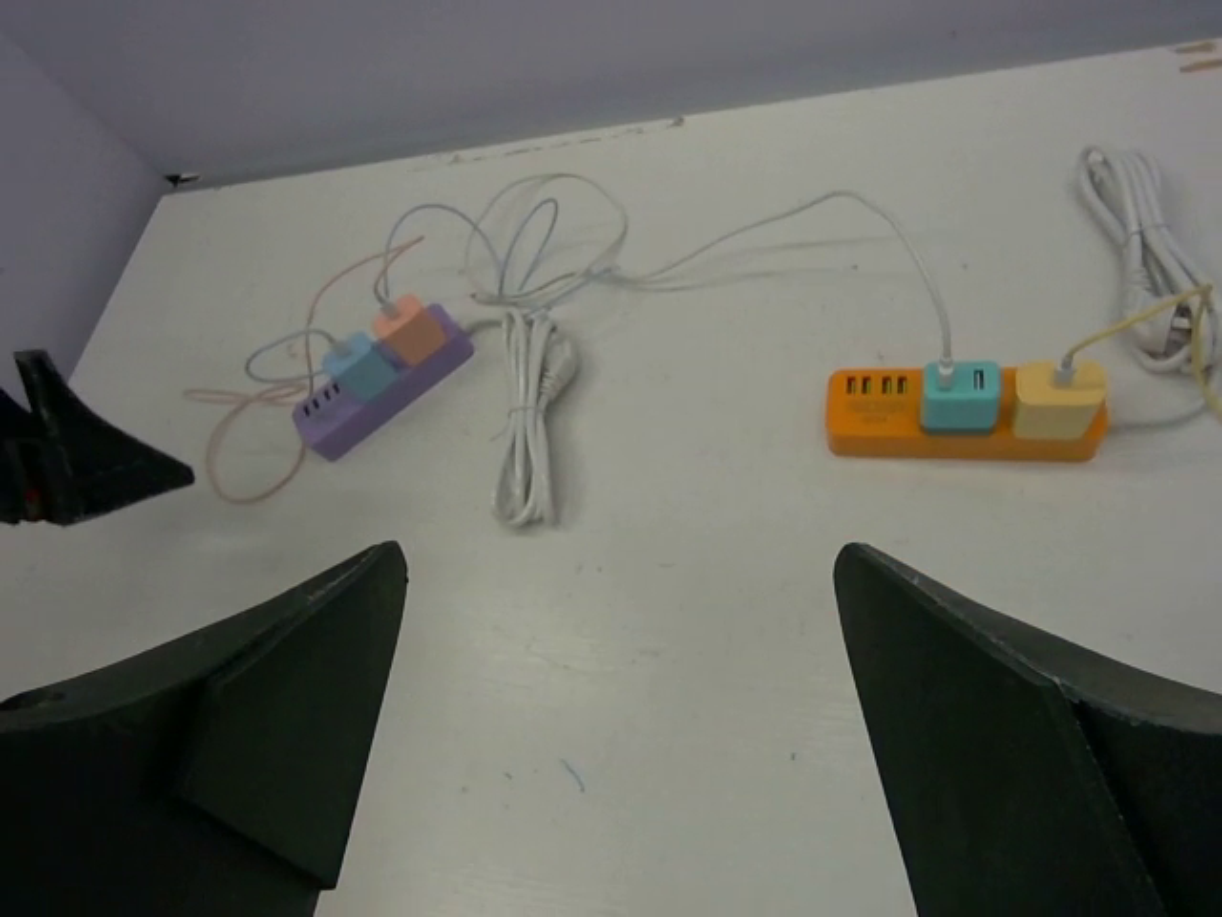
Q: The light blue plug near (961, 409) width? In millimetres, please.
A: 39
Q: From where this photo was taken, how far away is the purple power strip near (333, 421)? In millimetres, please.
A: 611
Q: need distance the light blue plug near (961, 409) to the purple power strip near (333, 421)
In millimetres, please.
A: 468
